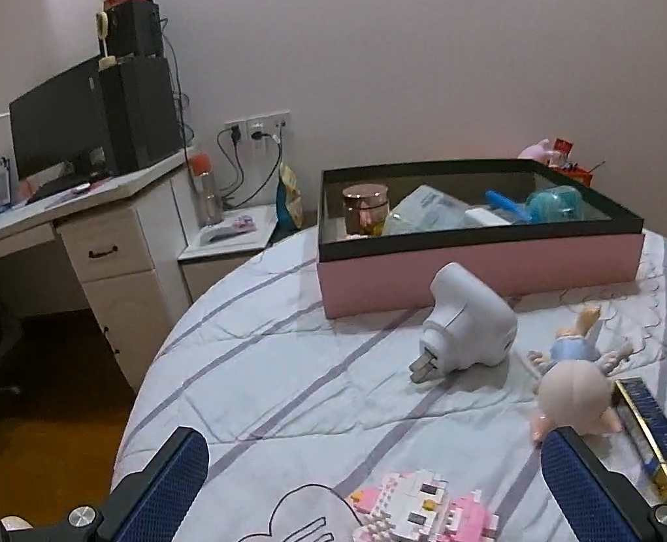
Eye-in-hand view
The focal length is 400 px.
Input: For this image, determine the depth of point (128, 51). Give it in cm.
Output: 101.3
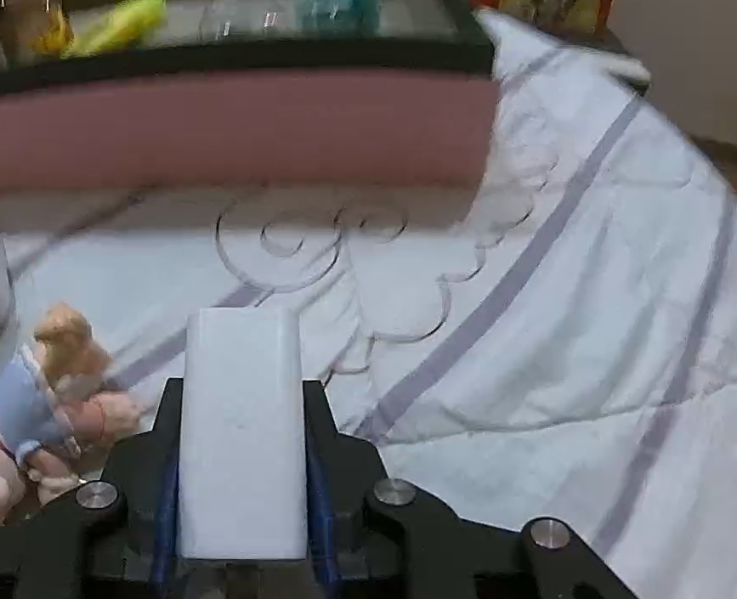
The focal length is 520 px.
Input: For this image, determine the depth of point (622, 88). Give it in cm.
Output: 25.5
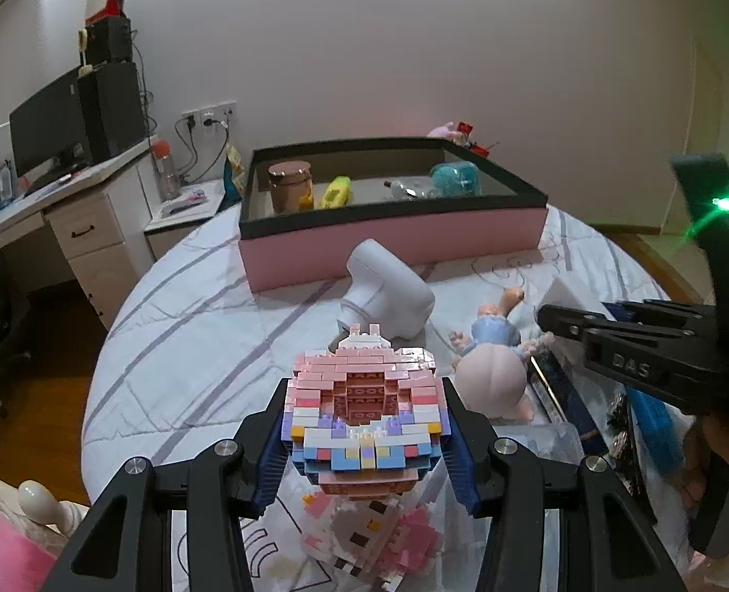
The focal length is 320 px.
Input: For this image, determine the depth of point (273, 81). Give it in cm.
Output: 105.2
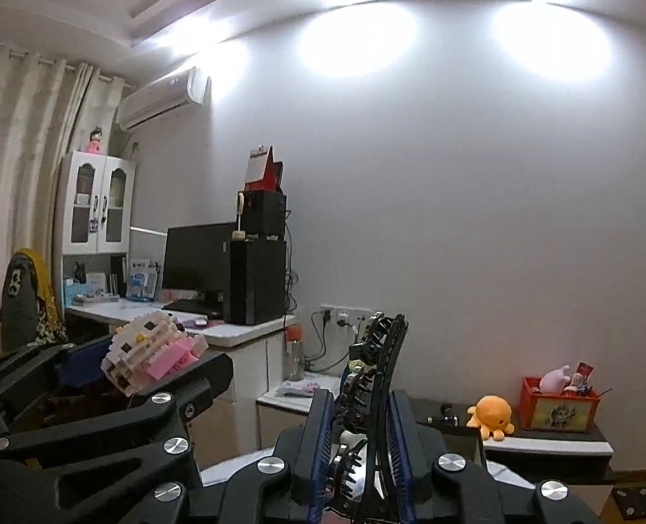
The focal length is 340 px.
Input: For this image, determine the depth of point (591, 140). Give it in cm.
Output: 113.4
